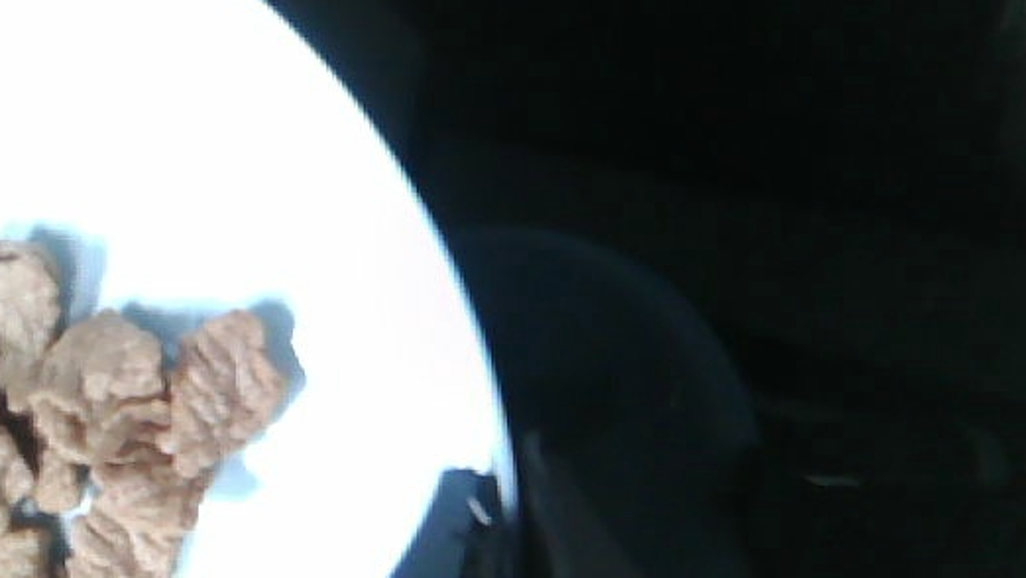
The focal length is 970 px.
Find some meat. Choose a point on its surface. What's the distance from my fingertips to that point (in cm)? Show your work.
Where the fingertips would meet: at (516, 539), depth ≈ 11.7 cm
Meat: at (228, 390), depth ≈ 14.0 cm
Ahead = object depth - fingertip depth = 14.0 - 11.7 = 2.3 cm
Right of the fingertips ≈ -4.1 cm
Down from the fingertips ≈ -1.5 cm
Straight-line distance = sqrt(ahead^2 + right^2 + down^2) = sqrt(2.3^2 + (-4.1)^2 + (-1.5)^2) = 4.9 cm
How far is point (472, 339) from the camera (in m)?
0.111
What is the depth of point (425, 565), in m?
0.089
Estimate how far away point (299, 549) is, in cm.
13.9
